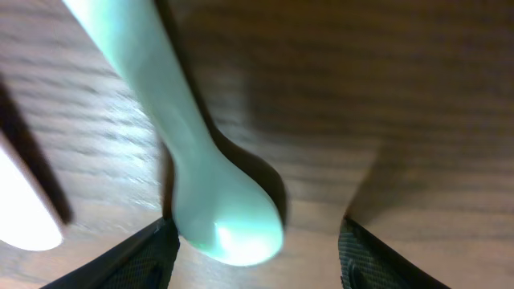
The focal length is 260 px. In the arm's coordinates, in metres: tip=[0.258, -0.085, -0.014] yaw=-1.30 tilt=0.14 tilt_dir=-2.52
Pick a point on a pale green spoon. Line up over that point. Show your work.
Pale green spoon: pixel (226, 213)
Spot straight below the gripper: (254, 239)
Gap right in the picture ≈ -0.010 m
Gap up in the picture ≈ 0.014 m
Picture right, in the arm's axes = (cos(yaw), sin(yaw)) = (cos(-1.30), sin(-1.30)) = (0.267, -0.964)
Picture up, in the arm's axes = (-sin(yaw), cos(yaw)) = (0.964, 0.267)
Move = gap right × picture right + gap up × picture up = -0.010 × (0.267, -0.964) + 0.014 × (0.964, 0.267) = (0.011, 0.013) m
New position = tip + move = (0.258, -0.085) + (0.011, 0.013) = (0.269, -0.072) m
Distance to move = √(0.011² + 0.013²) = 0.017 m
Lined up already (within 0.02 m)? 0.017 < 0.02, so yes
